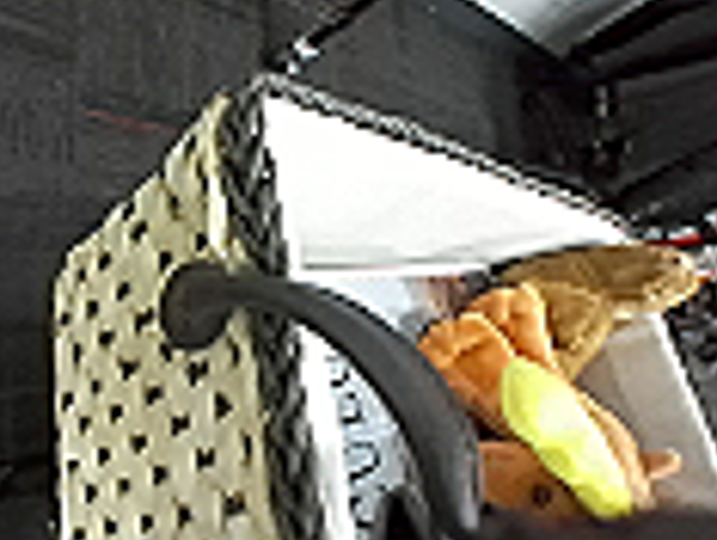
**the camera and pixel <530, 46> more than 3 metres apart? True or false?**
False.

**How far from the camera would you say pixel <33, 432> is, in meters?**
Roughly 0.74 metres.

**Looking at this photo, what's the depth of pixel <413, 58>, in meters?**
Its depth is about 1.61 metres.

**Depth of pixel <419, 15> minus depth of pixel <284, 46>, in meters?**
About 0.44 metres.

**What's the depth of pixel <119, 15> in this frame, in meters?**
Its depth is about 0.97 metres.

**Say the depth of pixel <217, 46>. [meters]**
1.12 metres, roughly.

